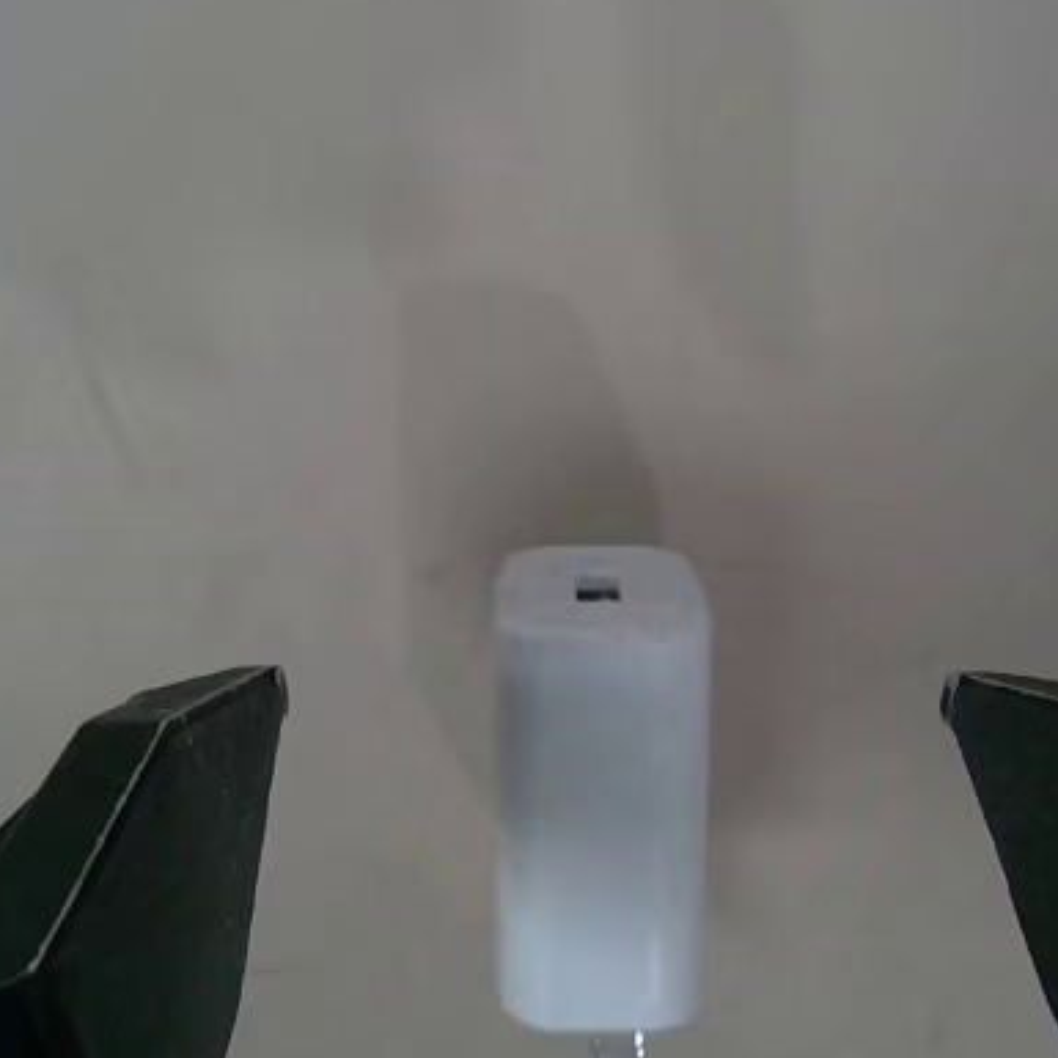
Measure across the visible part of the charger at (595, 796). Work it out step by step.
True size: about 2.2 cm
Opposite edges: (501, 796), (707, 796)
Size in pixels = 707 - 501 = 206 px
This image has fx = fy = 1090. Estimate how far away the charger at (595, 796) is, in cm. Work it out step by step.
Depth = focal length * true size / size in pixels = 1090 * 2.2 / 206 = 11.6 cm
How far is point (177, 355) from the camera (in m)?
0.14
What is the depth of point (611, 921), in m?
0.12
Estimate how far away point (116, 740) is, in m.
0.07
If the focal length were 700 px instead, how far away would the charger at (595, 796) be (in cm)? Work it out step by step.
Depth = focal length * true size / size in pixels = 700 * 2.2 / 206 = 7.5 cm
